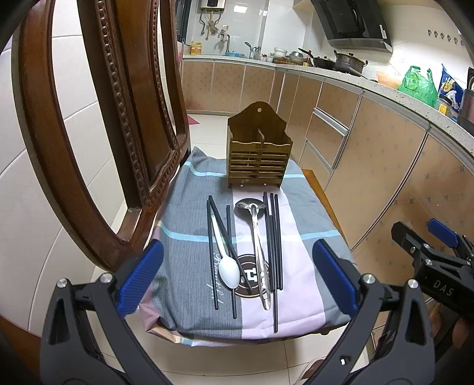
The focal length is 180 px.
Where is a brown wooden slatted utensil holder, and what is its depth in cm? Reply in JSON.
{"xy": [259, 146], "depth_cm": 38.5}
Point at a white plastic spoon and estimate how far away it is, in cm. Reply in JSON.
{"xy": [229, 273], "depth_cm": 26.6}
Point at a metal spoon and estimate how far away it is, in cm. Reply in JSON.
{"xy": [252, 205], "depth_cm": 36.6}
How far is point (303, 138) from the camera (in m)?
1.262
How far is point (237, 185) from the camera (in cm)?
46.4
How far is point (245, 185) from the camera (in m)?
0.464
